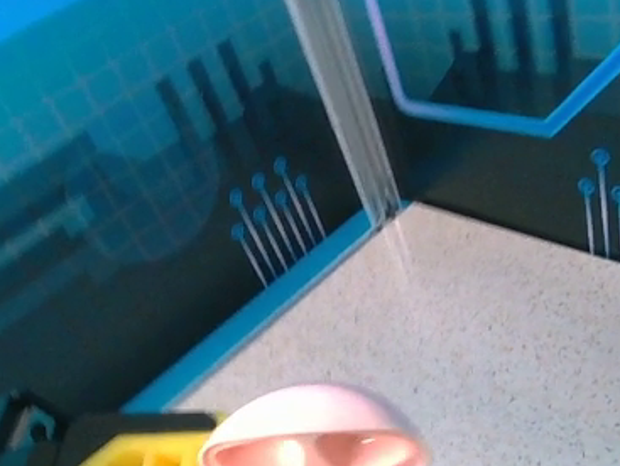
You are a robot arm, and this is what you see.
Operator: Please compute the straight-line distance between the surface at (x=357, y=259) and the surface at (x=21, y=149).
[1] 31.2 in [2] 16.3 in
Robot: 2
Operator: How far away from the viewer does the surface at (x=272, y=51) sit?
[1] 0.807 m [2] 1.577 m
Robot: 1
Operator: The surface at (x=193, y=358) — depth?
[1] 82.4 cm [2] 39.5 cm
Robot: 1
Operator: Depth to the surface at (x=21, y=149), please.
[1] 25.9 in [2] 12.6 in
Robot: 1
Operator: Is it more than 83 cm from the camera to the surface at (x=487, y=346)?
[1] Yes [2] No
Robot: 2
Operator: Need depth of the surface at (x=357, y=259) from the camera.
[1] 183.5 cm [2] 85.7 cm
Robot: 2
